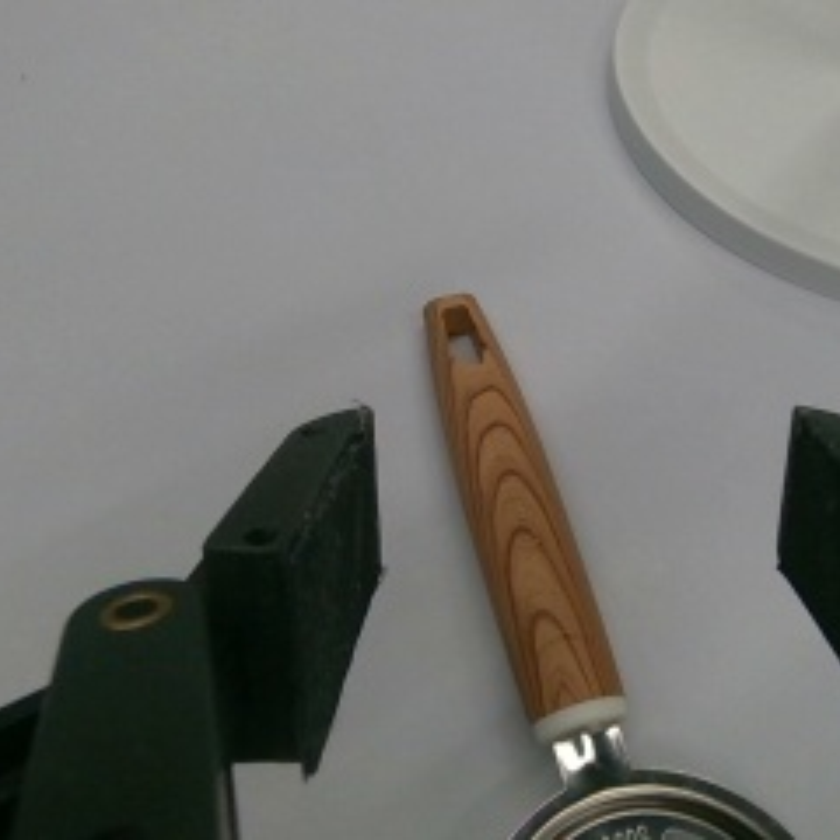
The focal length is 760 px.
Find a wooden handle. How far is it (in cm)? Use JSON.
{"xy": [547, 621], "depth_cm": 16.4}
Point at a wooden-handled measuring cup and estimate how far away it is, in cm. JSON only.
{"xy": [621, 803], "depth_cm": 15.1}
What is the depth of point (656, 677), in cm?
17.6
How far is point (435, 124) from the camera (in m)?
0.273
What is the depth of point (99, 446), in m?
0.205
